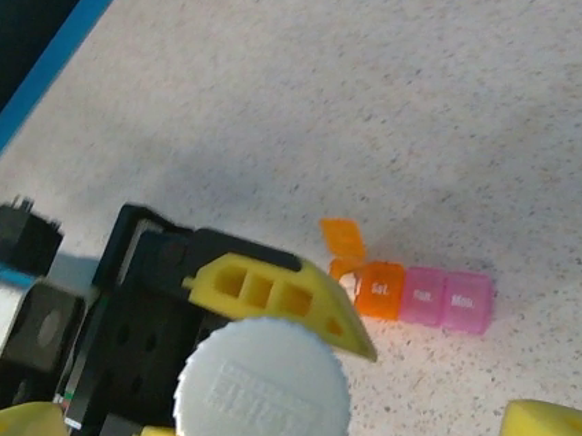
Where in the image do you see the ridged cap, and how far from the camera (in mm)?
(261,403), 121 mm

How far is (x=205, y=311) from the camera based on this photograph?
21.8cm

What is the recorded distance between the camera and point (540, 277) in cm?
36.4

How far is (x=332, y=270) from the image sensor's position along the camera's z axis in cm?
40.9

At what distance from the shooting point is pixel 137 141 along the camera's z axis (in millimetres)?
571

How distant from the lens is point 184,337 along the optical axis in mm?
209

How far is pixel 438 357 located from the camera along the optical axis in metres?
0.371

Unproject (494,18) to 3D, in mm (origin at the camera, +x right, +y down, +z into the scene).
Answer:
(168, -165, 451)

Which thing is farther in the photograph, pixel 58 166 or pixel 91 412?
pixel 58 166

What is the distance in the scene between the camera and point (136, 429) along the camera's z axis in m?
0.167

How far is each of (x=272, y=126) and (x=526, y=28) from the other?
227mm

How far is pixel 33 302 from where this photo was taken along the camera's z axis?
13.1 centimetres

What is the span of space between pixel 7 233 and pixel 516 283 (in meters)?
0.326

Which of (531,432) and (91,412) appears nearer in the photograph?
(531,432)

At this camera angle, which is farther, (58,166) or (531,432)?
(58,166)

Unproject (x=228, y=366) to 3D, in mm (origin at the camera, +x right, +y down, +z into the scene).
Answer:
(-15, 35, 123)

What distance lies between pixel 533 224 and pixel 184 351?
0.901 feet

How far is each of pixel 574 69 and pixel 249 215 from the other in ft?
0.923

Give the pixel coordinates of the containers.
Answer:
[423,300]
